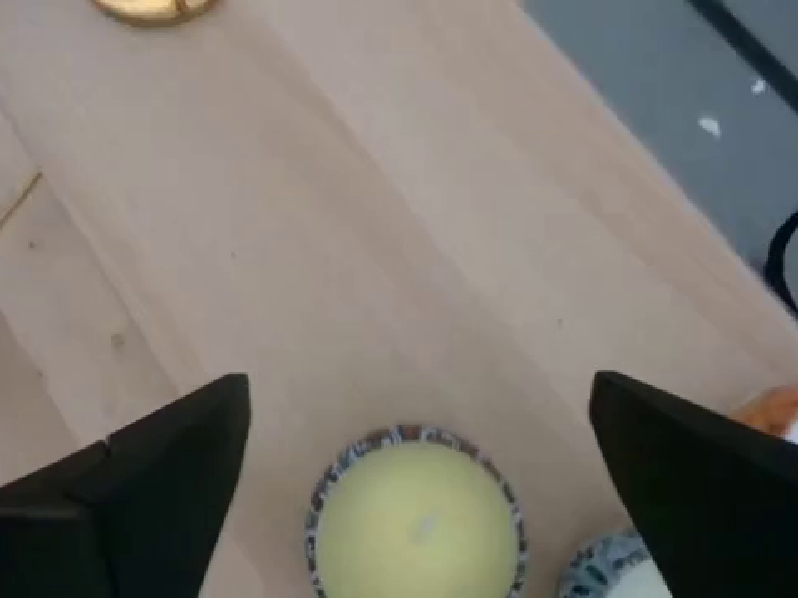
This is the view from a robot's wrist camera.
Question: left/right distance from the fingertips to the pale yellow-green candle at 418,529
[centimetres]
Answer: Right by 0.7 cm.

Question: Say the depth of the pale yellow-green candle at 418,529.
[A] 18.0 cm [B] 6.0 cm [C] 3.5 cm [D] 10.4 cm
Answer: A

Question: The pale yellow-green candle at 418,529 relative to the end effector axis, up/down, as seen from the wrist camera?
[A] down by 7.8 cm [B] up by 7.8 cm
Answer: A

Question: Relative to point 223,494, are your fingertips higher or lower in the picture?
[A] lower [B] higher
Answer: B

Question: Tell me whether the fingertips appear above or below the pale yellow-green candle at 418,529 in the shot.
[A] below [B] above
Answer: B

